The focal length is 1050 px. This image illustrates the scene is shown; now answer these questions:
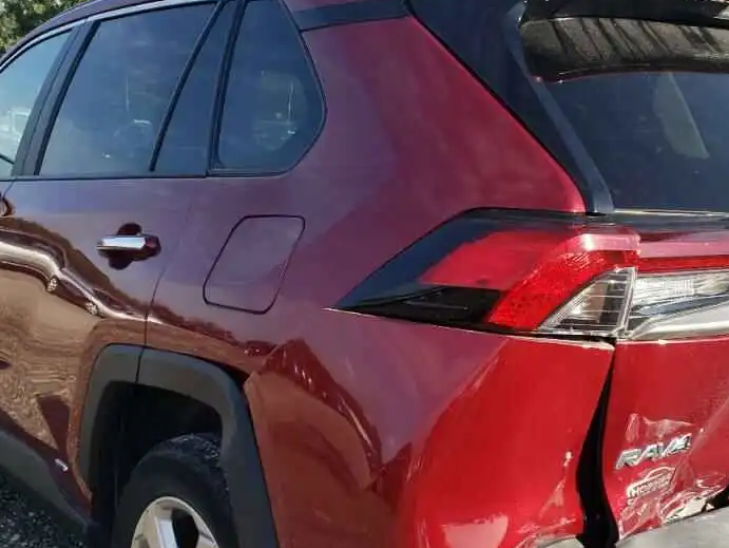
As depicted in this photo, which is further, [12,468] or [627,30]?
[12,468]

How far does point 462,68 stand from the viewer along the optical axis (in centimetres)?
191

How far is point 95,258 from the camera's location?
2653 mm

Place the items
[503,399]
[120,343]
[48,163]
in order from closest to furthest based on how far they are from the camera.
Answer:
1. [503,399]
2. [120,343]
3. [48,163]

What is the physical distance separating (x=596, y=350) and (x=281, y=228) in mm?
685

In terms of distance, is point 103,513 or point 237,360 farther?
point 103,513

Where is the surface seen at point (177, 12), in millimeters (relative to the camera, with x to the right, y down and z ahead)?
(-486, -682, 2837)

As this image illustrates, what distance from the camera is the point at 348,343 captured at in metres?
1.79

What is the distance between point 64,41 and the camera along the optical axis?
345 centimetres

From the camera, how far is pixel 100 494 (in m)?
2.70

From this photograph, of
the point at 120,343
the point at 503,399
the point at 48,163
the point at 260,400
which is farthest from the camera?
the point at 48,163

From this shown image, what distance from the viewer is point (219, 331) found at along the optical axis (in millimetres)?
2100

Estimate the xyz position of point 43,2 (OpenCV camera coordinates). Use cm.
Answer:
(-1181, -996, 4033)

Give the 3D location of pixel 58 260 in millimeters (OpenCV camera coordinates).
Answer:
(-809, -33, 2836)

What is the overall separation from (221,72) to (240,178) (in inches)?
16.4

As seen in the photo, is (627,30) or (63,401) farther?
(63,401)

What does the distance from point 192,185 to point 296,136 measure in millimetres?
349

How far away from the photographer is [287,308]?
1928 millimetres

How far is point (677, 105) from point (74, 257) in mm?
1571

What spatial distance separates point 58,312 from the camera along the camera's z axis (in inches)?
111

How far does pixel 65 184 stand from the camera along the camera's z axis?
298cm

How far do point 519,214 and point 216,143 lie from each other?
3.19 ft

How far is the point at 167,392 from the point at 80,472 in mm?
485
